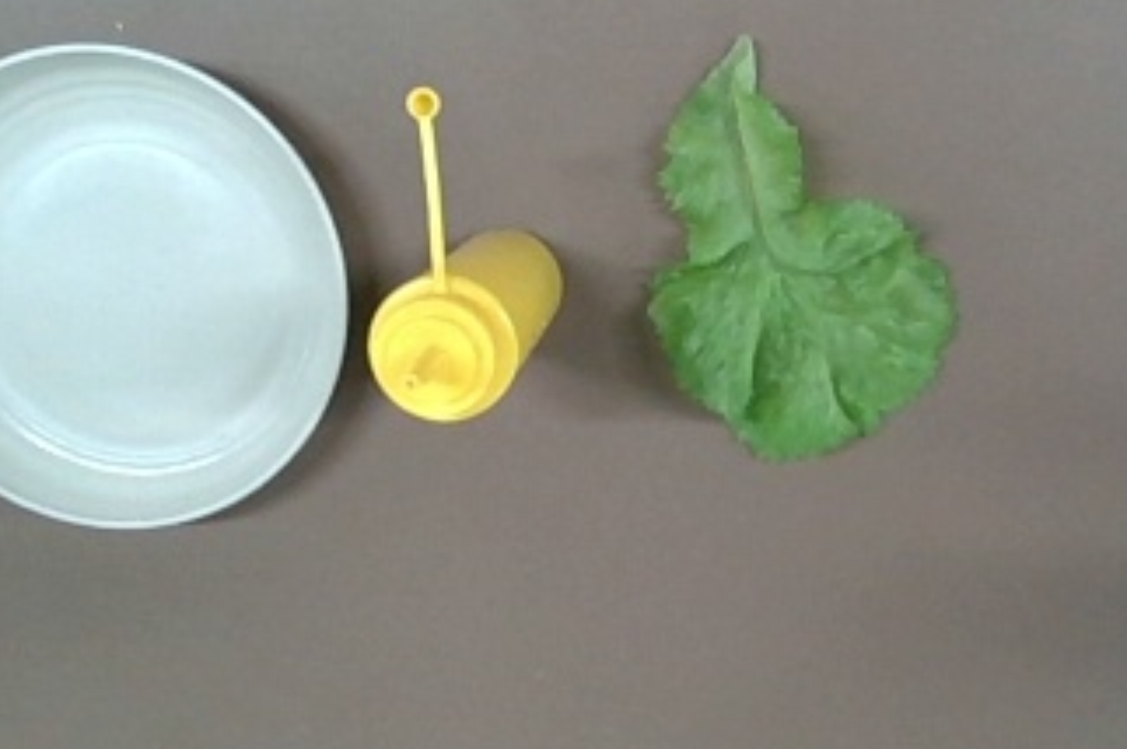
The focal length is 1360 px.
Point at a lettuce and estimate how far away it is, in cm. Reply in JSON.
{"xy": [803, 323], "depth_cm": 55.6}
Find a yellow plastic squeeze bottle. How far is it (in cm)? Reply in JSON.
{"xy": [460, 327], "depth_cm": 41.6}
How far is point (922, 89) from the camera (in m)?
0.55
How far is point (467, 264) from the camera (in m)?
0.47
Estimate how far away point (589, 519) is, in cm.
58.9
